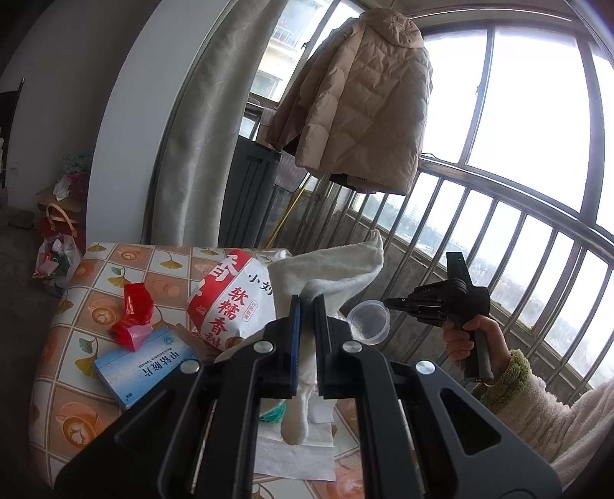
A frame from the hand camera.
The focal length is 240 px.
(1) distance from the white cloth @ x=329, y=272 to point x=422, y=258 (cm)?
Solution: Close to 108.7 centimeters.
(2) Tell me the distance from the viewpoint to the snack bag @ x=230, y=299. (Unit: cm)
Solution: It's about 27.3 centimeters away.
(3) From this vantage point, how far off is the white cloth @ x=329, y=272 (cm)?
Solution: It's about 15.7 centimeters away.
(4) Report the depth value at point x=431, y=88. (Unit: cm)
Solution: Estimated at 84.0 centimeters.
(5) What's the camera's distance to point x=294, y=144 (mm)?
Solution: Around 1021 millimeters.
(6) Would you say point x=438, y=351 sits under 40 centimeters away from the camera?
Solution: no
